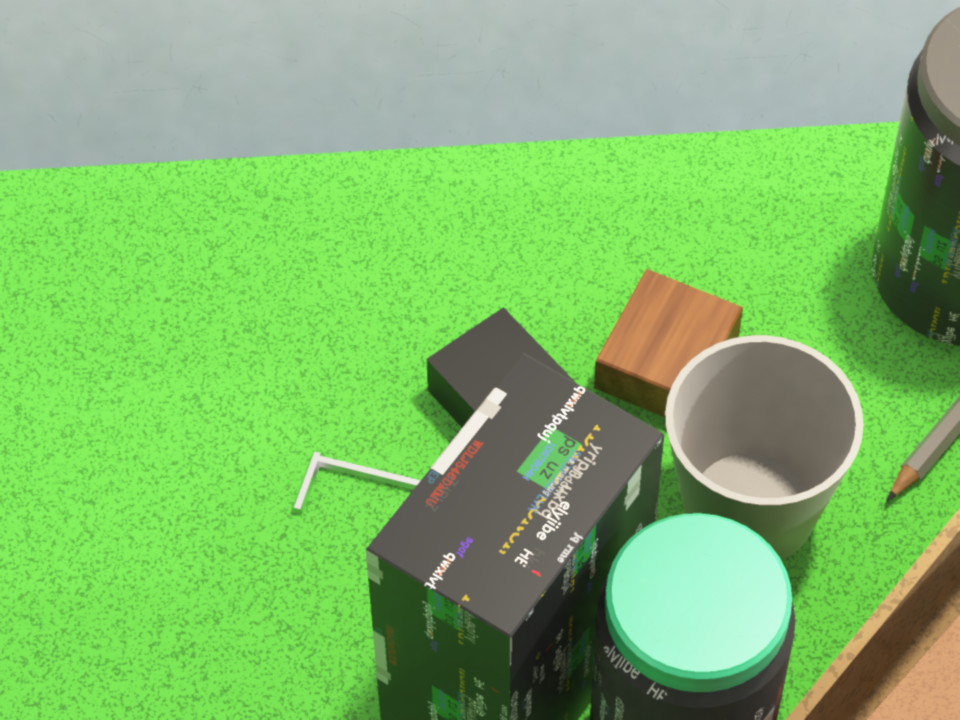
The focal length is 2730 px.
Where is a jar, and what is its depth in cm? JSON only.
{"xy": [693, 625], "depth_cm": 99.2}
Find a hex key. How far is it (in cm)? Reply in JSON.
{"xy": [345, 468], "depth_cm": 118.3}
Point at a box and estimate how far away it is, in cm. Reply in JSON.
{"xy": [509, 554], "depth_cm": 98.3}
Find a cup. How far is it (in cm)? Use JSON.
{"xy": [763, 435], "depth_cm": 117.5}
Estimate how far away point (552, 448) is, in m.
1.01
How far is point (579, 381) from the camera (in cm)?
121.0
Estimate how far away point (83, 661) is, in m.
1.14
